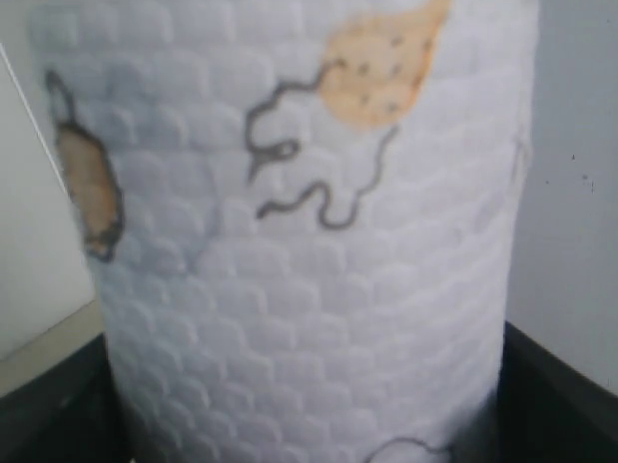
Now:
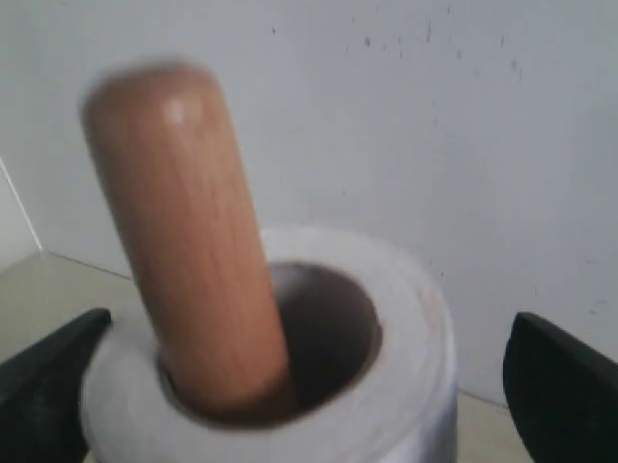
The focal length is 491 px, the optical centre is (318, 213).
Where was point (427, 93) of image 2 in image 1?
hidden
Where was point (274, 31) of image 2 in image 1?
hidden
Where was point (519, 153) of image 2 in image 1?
[590, 255]
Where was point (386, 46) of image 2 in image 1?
hidden
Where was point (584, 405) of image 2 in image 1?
on the gripper
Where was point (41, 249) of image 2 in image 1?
hidden
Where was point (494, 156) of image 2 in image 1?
[564, 255]
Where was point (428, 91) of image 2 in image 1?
hidden
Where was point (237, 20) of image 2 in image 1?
hidden
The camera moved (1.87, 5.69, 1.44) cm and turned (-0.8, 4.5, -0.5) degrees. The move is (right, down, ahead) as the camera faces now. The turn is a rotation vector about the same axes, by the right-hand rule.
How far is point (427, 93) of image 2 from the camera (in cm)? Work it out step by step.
Same point in image 1: hidden, so can't triangulate
Depth by eye ≈ 30.1 cm
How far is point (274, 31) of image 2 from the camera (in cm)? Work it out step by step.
Same point in image 1: hidden, so can't triangulate
Depth by eye ≈ 34.1 cm
